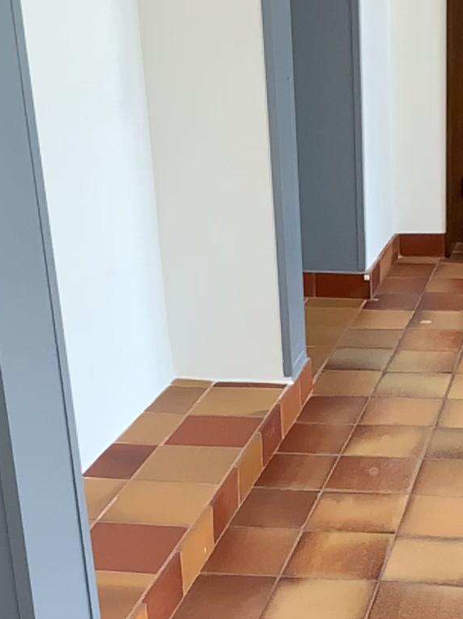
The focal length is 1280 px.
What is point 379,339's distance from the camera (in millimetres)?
4783

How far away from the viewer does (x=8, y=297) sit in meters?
2.24

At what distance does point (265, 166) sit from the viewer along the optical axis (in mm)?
3988

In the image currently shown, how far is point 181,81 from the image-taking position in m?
3.87

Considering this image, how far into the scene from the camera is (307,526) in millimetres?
3340

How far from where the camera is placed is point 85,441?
361 centimetres

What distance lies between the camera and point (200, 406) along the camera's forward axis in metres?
3.98

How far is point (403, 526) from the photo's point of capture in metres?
3.29

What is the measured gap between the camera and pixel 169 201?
156 inches
